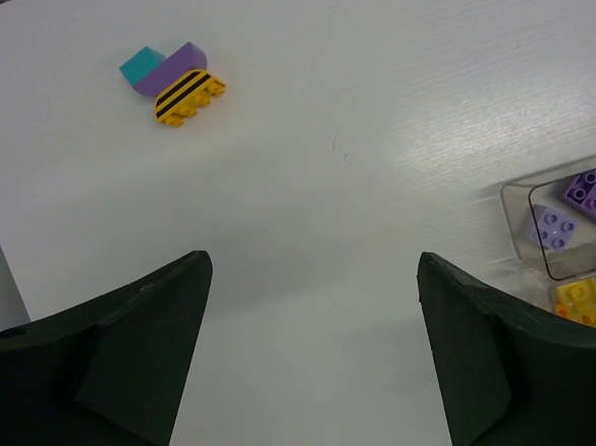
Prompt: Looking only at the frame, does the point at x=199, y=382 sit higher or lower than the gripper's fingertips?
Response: lower

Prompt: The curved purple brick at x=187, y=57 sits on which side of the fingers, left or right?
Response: left

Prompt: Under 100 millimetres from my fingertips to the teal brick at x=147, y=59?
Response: no

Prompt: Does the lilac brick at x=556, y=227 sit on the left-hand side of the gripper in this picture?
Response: no

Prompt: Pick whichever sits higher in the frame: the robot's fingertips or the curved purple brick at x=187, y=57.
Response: the curved purple brick at x=187, y=57

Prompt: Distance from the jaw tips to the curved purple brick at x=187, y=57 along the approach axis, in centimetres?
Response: 22.8 centimetres

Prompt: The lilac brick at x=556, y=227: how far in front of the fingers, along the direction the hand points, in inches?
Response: 4.9 inches

